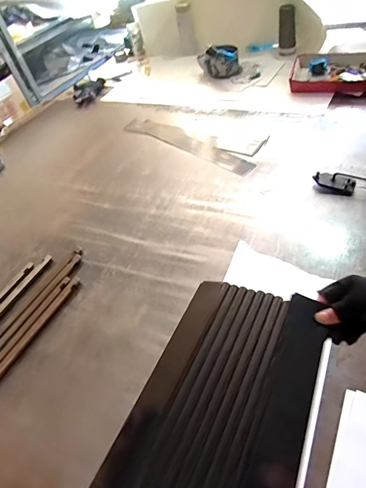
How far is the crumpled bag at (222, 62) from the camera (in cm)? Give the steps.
Edges: (197, 61), (239, 61)
Real span ≈ 17.0 cm
Span in pixels = 239 − 197 = 42 px
Focal length ≈ 360 px
Depth = focal length × real span ÷ span in pixels = 360 × 17.0 ÷ 42 = 145.7 cm
